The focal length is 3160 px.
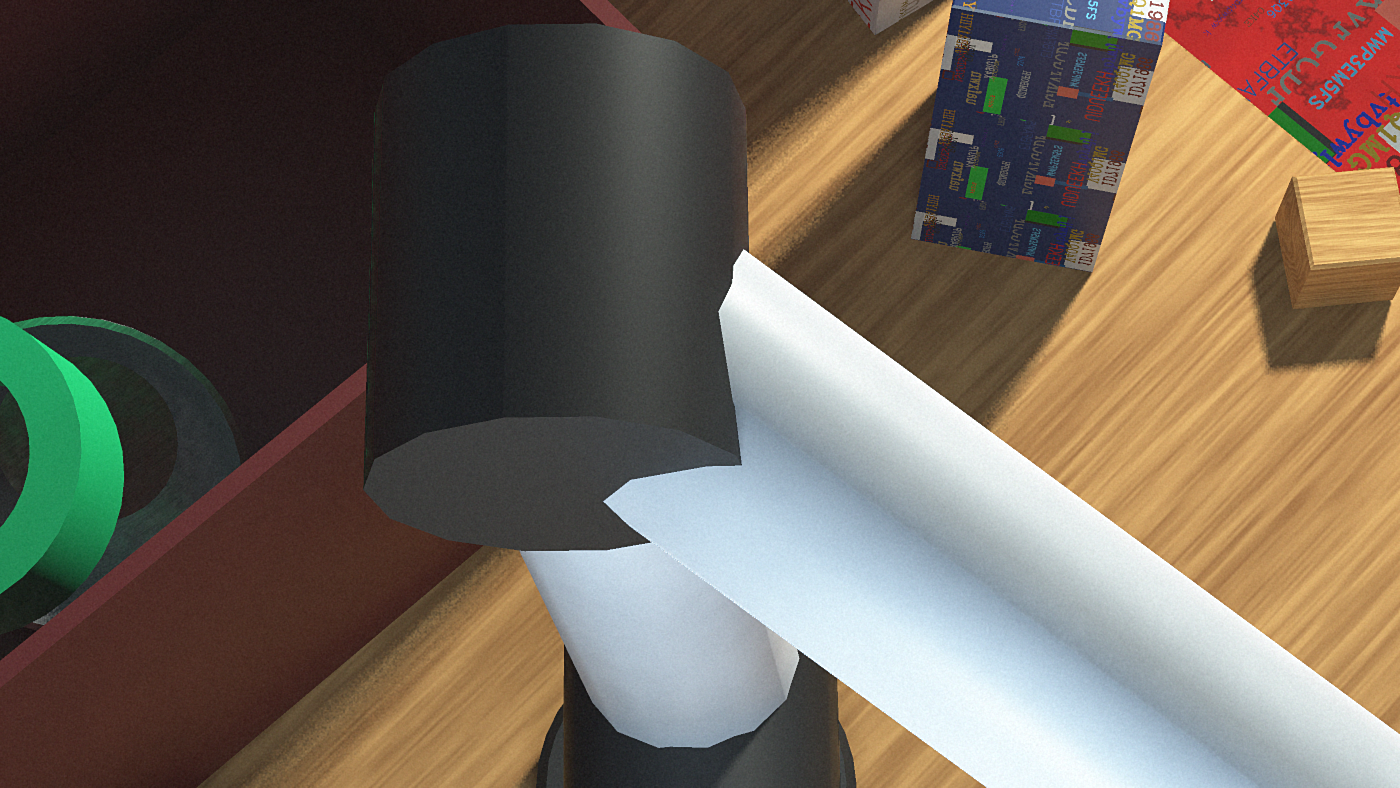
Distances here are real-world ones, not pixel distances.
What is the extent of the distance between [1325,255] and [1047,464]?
137 millimetres

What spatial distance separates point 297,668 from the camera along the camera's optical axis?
1.183m

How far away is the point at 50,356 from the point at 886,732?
348 millimetres

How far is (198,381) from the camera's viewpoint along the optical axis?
3.879 ft

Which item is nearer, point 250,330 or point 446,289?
point 446,289

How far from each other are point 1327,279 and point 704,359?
1.946ft

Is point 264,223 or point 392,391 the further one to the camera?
point 264,223

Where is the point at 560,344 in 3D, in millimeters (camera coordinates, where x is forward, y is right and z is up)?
(701, -31, 11)

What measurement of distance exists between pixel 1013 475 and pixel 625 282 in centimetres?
10.5

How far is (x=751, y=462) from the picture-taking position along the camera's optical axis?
28.48 inches

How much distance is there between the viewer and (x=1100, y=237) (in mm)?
1254

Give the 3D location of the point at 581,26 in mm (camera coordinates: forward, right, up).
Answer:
(731, -27, 85)

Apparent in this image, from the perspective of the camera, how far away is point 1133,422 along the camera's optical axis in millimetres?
1261

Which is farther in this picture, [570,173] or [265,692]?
[265,692]

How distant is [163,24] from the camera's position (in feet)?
4.260

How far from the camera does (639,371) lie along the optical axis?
703mm

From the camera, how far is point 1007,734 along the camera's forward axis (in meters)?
0.735

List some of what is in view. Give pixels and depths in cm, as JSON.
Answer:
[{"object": "box", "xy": [1035, 124], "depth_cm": 117.9}]
